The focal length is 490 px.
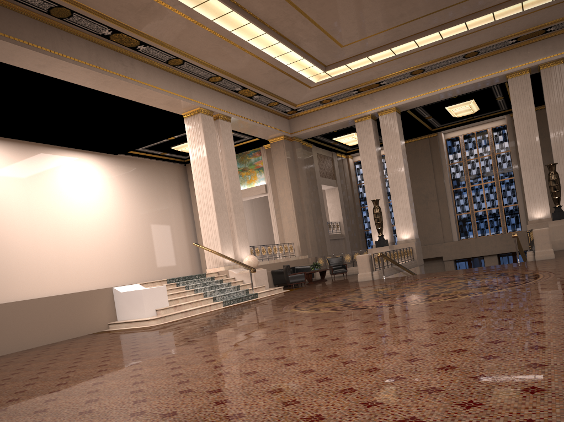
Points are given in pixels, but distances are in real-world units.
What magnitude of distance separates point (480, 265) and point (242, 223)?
13736 millimetres

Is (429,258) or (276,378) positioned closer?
(276,378)

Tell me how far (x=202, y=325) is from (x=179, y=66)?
359 inches

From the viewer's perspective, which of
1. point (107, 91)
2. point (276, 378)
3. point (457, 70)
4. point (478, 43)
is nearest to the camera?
point (276, 378)

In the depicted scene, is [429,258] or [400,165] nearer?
[400,165]

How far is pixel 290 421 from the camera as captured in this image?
2.75 meters

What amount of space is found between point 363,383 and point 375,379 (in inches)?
4.3

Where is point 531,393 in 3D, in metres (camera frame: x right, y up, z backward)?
(1.40, -1.02, -2.63)

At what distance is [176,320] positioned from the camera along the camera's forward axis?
420 inches

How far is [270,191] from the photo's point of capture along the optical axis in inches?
887

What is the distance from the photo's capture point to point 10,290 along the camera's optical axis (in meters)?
15.2

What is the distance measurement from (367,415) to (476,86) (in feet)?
60.4

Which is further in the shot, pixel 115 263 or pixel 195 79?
pixel 115 263

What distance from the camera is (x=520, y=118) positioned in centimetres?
1768

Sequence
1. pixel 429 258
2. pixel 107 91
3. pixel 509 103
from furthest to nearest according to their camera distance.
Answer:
pixel 429 258
pixel 509 103
pixel 107 91

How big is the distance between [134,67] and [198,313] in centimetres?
703

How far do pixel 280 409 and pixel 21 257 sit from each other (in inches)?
605

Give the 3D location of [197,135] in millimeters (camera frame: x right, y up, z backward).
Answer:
(-2773, 2474, -16413)

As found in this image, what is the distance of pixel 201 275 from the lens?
15.1m

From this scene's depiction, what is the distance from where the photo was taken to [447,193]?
83.0 feet

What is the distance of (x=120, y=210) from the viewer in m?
20.0

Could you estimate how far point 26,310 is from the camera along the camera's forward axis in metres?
9.49

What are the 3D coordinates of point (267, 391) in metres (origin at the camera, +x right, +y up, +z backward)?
(-0.11, -1.34, -3.49)
